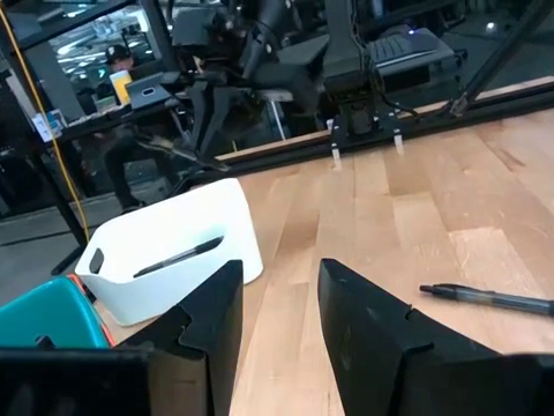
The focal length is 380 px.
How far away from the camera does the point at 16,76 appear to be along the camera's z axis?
2.07m

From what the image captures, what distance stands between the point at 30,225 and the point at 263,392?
4341 millimetres

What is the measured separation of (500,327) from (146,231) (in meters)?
0.41

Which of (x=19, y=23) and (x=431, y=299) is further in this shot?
(x=19, y=23)

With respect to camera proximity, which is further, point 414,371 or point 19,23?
point 19,23

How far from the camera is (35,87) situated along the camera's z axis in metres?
2.04

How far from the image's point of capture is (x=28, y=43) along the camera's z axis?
10.362ft

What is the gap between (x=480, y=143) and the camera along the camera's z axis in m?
0.57

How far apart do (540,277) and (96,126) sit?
85.95 inches

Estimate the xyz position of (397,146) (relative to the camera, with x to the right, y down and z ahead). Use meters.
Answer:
(0.203, -0.105, 0.653)

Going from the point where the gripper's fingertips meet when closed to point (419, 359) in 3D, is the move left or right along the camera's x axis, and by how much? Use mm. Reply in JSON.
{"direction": "right", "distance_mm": 20}

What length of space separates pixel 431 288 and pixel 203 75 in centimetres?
30.4

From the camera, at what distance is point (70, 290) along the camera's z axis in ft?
0.97

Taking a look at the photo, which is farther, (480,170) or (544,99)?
(544,99)

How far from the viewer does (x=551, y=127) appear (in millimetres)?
555

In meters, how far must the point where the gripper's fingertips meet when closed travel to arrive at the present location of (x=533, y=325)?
0.25

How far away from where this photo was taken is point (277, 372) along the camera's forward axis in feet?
0.97

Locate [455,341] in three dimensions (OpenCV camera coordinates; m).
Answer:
(0.029, 0.022, 0.063)

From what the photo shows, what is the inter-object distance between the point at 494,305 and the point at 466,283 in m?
0.03

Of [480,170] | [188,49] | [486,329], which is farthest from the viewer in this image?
[480,170]

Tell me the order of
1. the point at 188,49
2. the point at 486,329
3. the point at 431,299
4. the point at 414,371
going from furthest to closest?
1. the point at 188,49
2. the point at 431,299
3. the point at 486,329
4. the point at 414,371

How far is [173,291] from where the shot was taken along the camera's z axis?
0.39 m

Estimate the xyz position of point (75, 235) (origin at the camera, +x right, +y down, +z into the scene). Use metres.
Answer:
(-1.604, 0.216, 2.849)

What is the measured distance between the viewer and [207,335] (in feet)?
0.20

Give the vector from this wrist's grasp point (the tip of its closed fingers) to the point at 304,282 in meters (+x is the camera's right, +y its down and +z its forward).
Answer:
(0.025, 0.057, 0.280)

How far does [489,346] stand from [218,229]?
334 mm

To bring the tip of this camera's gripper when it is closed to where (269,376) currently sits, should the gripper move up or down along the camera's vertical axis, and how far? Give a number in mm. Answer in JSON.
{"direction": "down", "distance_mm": 113}
